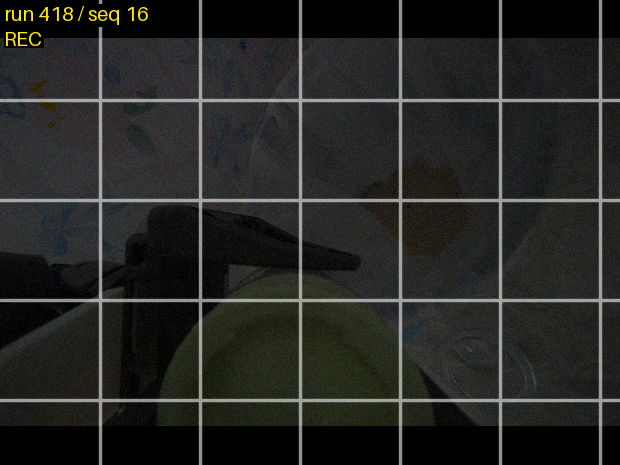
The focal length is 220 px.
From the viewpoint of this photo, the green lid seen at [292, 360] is 6.0 cm away.
